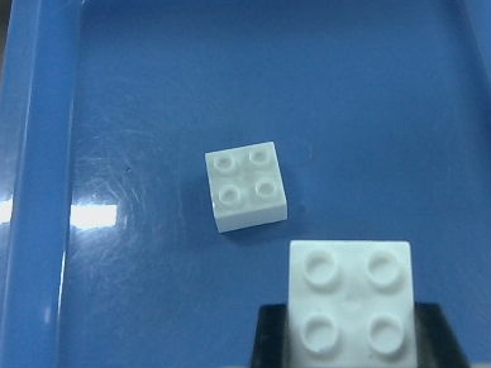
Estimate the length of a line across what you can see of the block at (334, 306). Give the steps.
Real size ≈ 3.1 cm
Endpoints: (287, 306), (413, 306)
Size in the image = 413 − 287 = 126 px
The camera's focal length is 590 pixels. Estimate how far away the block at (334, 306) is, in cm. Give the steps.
Depth = focal length × real size / size in the image = 590 × 3.1 / 126 = 14.5 cm
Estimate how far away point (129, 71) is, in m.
0.310
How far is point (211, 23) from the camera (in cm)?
32.7
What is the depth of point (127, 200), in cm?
27.5
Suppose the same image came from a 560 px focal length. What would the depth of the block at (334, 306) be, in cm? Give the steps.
Depth = focal length × real size / size in the image = 560 × 3.1 / 126 = 13.8 cm
